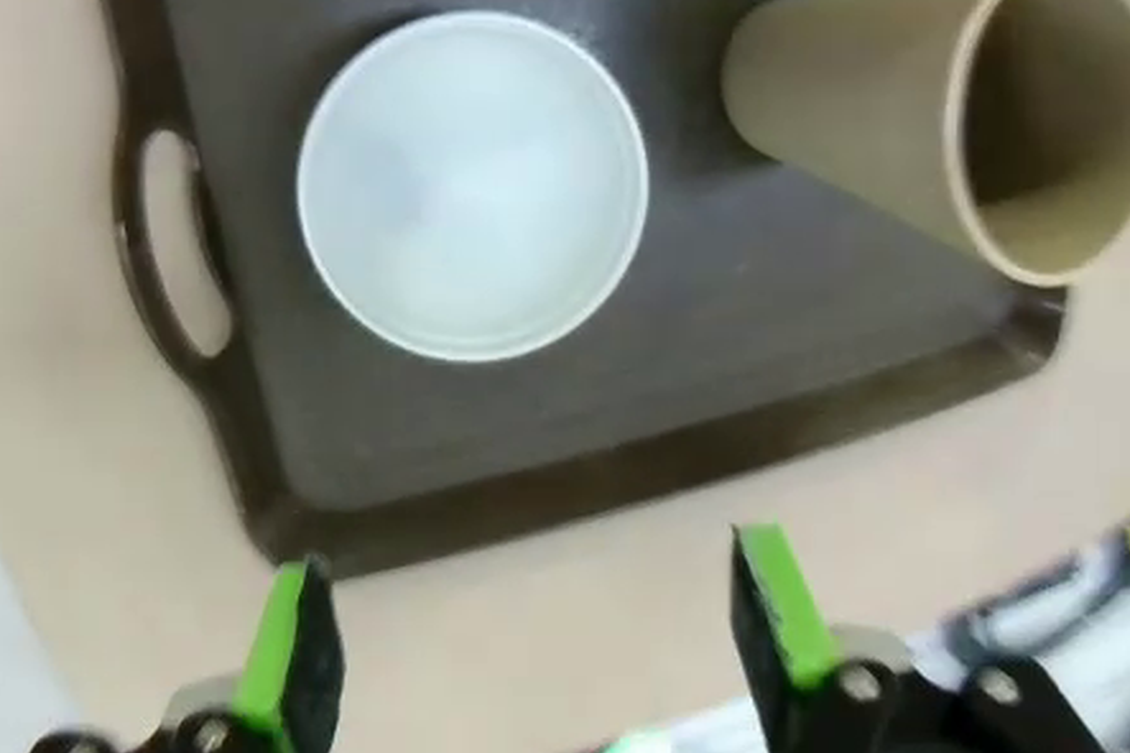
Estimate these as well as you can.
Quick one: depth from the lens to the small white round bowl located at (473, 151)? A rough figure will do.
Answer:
It's 0.35 m away.
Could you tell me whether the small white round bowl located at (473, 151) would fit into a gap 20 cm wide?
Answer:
yes
